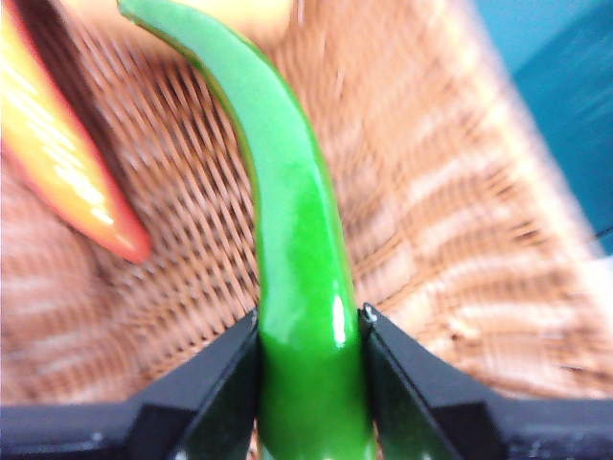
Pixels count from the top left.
The distance between the lens and the orange-red vegetable at (67, 183) is 16.7cm.
The camera is separated from the point at (507, 264) by 16.9cm.
By my estimate, the pepper at (298, 249) is 10.6cm from the camera.
The distance of the pepper at (298, 249) from the orange-red vegetable at (67, 183) is about 11.2cm.
The distance from the camera to the point at (219, 295) is 19.9cm.
Along the camera's viewing axis, the point at (360, 335) is 10.7cm out.
